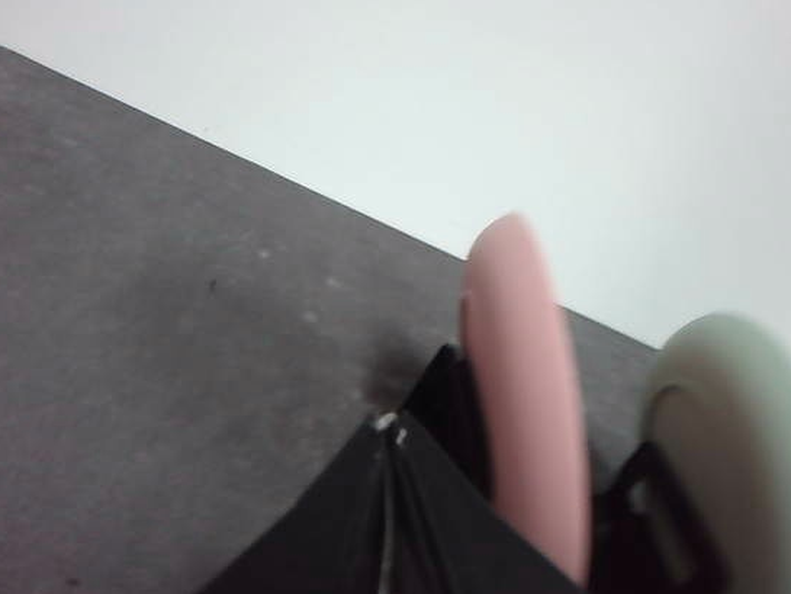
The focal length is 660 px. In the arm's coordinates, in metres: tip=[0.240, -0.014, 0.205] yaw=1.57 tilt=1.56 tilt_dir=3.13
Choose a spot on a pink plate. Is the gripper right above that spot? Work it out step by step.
Pink plate: at (527, 394)
Spot straight below the gripper: below the picture
Error right in the picture ≈ 0.084 m
Error up in the picture ≈ 0.135 m
Picture right, in the arm's axes = (cos(yaw), sin(yaw)) = (cos(1.57), sin(1.57)) = (0.001, 1.000)
Picture up, in the arm's axes = (-sin(yaw), cos(yaw)) = (-1.000, 0.001)
Move = error right × picture right + error up × picture up = 0.084 × (0.001, 1.000) + 0.135 × (-1.000, 0.001) = (-0.135, 0.084) m
Goal = tip + move = (0.240, -0.014) + (-0.135, 0.084) = (0.105, 0.070) m
Length of the move = √((-0.135)² + 0.084²) = 0.159 m
Lined up (within 0.02 m)? 0.159 ≥ 0.02, so no
